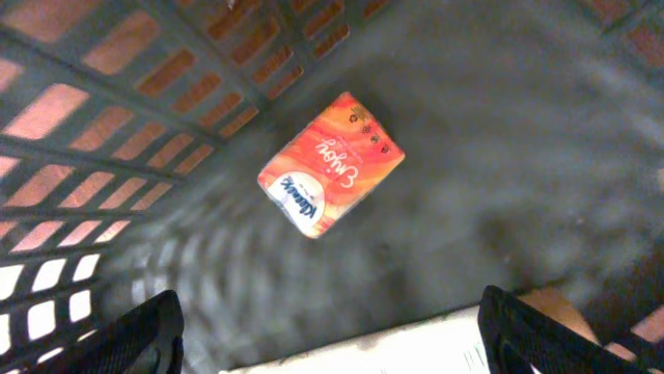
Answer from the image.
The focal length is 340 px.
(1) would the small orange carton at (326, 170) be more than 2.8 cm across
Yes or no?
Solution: Yes
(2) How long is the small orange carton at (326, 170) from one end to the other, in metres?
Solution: Approximately 0.074 m.
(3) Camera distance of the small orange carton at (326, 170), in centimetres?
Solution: I'd estimate 19.0 cm.
